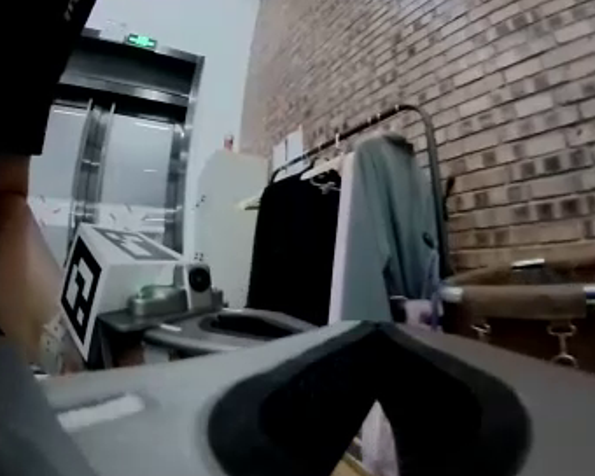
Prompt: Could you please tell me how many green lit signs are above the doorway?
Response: There is one green lit sign above the doorway.

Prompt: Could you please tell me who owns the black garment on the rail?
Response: I'm sorry, but I can't tell who owns the black garment from this photo.

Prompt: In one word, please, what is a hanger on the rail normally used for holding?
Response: Clothes

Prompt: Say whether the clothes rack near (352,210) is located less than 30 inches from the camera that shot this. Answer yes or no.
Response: yes

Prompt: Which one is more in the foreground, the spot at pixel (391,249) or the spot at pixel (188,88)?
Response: the spot at pixel (391,249)

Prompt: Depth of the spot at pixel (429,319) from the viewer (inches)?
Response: ~20.9 inches

